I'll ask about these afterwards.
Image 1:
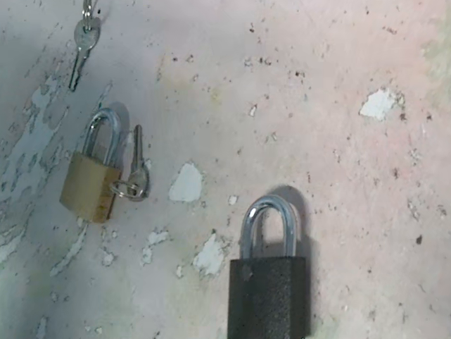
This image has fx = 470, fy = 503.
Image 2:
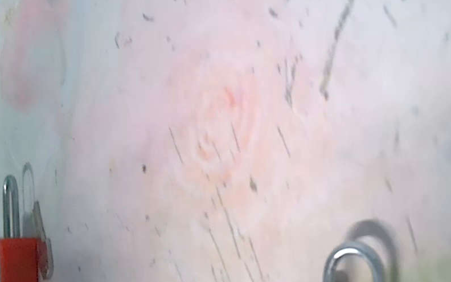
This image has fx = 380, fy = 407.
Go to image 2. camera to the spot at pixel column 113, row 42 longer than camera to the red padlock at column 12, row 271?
no
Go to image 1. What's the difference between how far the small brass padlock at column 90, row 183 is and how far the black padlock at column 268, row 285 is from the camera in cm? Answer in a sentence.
It's 10.3 cm deeper.
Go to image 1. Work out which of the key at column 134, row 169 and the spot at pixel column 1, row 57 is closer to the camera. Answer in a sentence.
The key at column 134, row 169 is closer to the camera.
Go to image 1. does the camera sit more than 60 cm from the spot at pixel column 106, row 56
no
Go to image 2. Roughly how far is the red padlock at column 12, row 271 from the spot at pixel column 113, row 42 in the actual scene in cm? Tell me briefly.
Close to 17.7 cm.
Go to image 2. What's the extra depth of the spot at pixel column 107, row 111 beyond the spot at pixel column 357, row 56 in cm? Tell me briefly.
Something like 12.7 cm.
